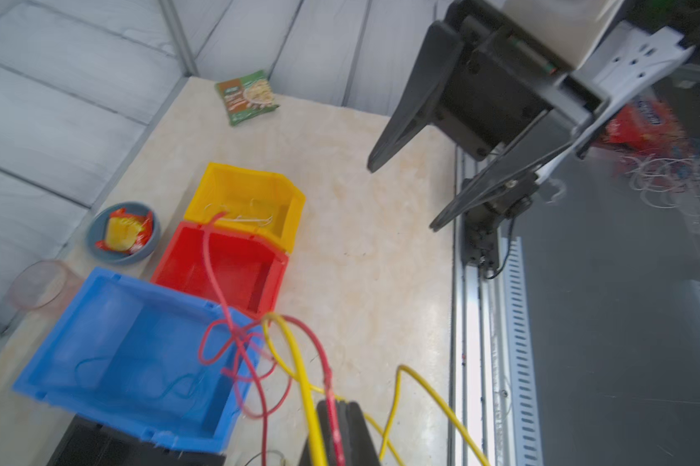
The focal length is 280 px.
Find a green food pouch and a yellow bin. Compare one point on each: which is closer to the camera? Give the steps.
Green food pouch: at (246, 93), depth ≈ 68.6 cm
Yellow bin: at (260, 200), depth ≈ 56.1 cm
Comparison: 56.1 < 68.6
Closer: yellow bin
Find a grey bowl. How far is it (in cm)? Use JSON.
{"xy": [113, 257], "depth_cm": 47.8}
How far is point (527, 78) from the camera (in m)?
0.138
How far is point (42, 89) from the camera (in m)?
0.449
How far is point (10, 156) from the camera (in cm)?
41.8
